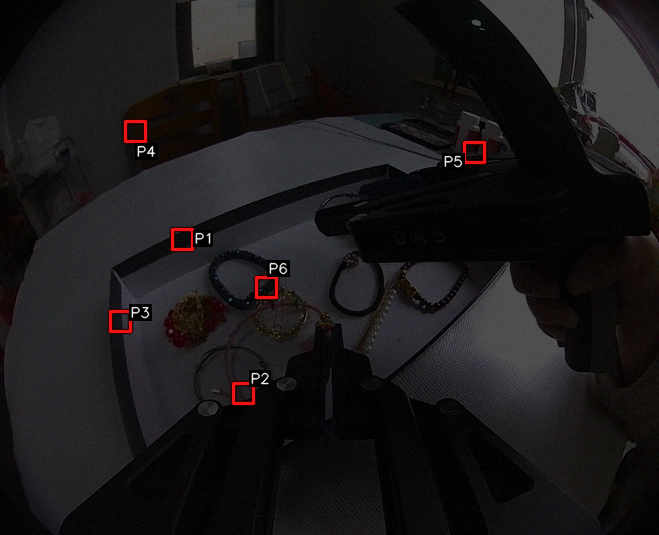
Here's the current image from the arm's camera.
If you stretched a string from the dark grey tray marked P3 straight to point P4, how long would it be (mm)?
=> 1094
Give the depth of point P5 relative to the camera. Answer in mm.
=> 418
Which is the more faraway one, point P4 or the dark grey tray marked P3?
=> point P4
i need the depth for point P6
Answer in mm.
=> 180
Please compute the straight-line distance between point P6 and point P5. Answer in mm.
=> 491
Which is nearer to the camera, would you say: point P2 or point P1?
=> point P2
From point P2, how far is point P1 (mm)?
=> 127
